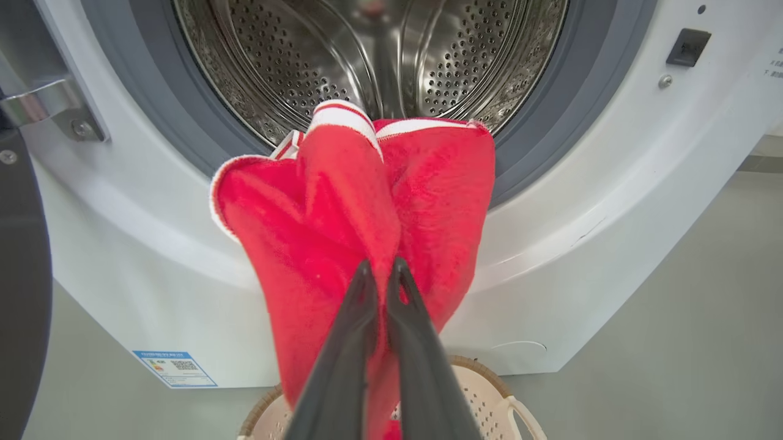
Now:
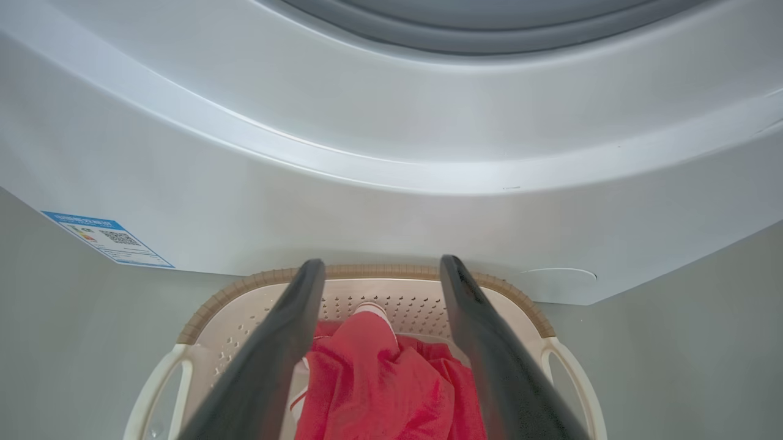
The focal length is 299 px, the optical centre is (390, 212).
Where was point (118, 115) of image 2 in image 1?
[219, 287]
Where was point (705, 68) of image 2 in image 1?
[524, 220]
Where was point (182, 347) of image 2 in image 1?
[243, 437]
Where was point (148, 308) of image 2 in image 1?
[192, 427]
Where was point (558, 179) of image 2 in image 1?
[474, 285]
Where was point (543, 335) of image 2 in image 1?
[503, 395]
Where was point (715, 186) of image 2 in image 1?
[574, 273]
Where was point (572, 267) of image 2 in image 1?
[523, 341]
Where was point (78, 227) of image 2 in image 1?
[155, 360]
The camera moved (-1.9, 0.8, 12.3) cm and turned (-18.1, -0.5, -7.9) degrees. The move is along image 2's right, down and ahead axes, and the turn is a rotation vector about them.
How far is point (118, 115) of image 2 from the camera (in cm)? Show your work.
Same point in image 1: (219, 287)
Lens distortion: too large to triangulate
Estimated depth ~ 13.3 cm
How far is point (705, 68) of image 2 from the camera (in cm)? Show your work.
Same point in image 1: (524, 220)
Lens distortion: too large to triangulate
Estimated depth ~ 12.4 cm
